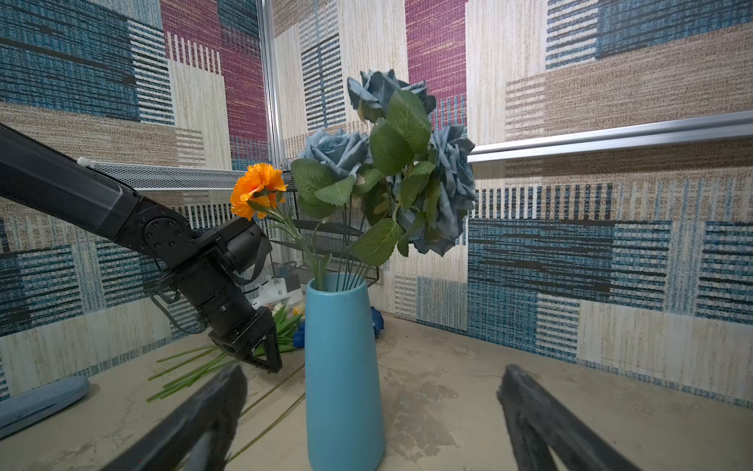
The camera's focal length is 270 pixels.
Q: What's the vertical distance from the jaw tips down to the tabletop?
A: 25.1 cm
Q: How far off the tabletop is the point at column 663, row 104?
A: 41.8 cm
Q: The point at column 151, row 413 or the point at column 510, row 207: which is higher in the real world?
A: the point at column 510, row 207
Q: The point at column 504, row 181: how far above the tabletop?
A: 32.1 cm
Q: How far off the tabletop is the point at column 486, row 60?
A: 54.7 cm
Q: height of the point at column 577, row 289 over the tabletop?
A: 12.0 cm
